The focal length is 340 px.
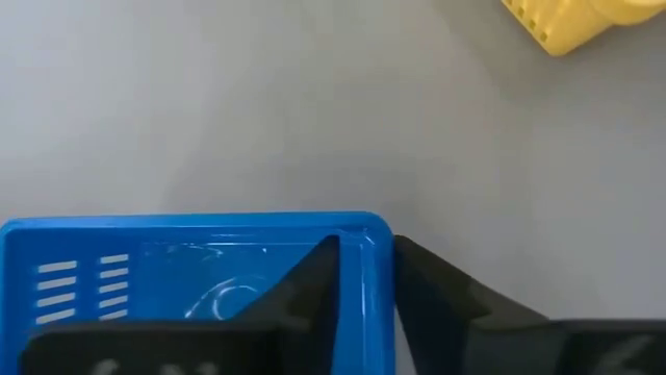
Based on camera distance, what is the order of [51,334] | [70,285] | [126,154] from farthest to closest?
1. [126,154]
2. [70,285]
3. [51,334]

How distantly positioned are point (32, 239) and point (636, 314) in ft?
0.80

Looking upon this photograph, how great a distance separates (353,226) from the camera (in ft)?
0.32

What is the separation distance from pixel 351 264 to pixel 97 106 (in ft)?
0.56

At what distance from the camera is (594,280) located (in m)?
0.15

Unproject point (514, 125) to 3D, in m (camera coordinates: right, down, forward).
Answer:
(0.083, -0.030, 0.156)

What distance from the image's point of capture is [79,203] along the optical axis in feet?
0.63

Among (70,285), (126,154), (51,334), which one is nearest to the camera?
(51,334)

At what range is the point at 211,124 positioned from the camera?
178 millimetres

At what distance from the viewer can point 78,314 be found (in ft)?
0.46

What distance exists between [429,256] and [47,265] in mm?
140

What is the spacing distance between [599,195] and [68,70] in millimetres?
290

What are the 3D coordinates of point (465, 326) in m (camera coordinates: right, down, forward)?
(0.022, 0.023, 0.058)

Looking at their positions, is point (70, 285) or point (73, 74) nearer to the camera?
point (70, 285)

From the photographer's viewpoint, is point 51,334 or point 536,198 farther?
point 536,198

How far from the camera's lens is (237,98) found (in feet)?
0.58

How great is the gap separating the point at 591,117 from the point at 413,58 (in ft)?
0.28

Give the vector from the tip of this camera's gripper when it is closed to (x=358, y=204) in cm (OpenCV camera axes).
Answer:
(0.1, -1.2, 5.4)

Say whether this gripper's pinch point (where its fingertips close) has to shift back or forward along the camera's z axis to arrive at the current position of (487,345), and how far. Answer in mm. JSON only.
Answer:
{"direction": "back", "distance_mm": 58}

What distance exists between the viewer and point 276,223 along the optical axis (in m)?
0.10

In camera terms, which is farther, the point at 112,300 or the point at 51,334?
the point at 112,300

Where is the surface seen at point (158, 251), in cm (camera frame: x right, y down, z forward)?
(-8.9, 3.0, 16.8)

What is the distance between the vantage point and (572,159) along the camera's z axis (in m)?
0.15

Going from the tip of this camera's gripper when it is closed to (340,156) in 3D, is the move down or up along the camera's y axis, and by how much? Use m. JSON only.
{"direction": "up", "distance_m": 0.036}

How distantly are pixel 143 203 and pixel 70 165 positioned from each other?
0.05m

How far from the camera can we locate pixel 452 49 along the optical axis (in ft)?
0.53

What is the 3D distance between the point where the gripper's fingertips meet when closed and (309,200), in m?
0.06
